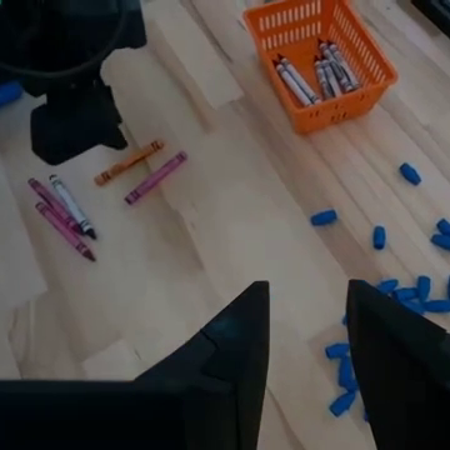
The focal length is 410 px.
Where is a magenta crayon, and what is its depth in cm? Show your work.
Pixel: (149, 183)
Opposite edges: (128, 201), (184, 154)
Size in the image = √((184 − 128)² + (201 − 154)²) = 73 px
Physical size ≈ 7.6 cm
Distance from the camera = focal length × physical size ÷ size in the image = 410 × 7.6 ÷ 73 = 42.7 cm
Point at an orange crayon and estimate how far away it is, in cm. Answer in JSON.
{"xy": [158, 144], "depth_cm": 43.7}
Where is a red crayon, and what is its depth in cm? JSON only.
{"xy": [46, 195], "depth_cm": 42.0}
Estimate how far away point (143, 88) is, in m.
0.477
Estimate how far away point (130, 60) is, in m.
0.495
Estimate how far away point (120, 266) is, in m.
0.390
